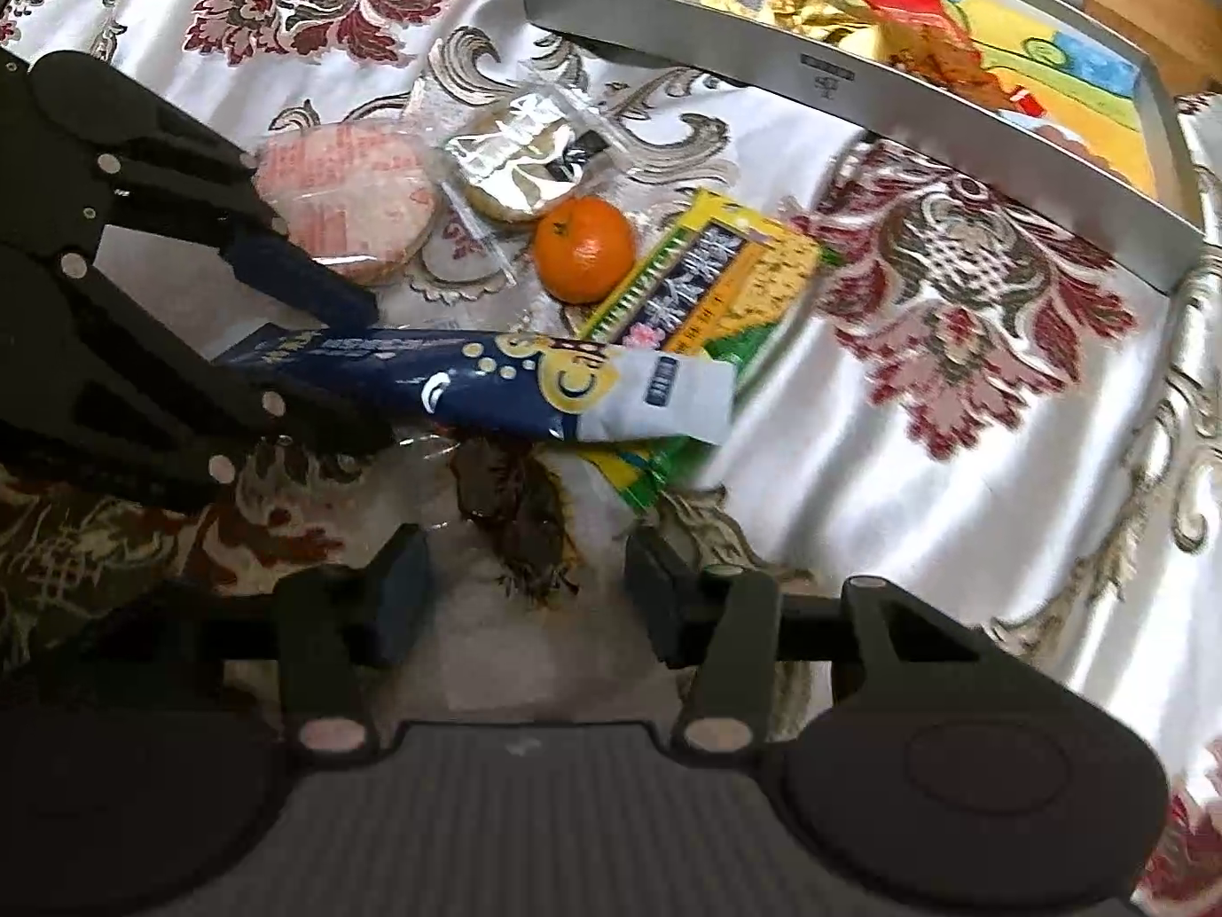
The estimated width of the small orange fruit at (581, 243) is 1.4 inches.
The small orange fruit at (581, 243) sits 8.3 inches from the camera.
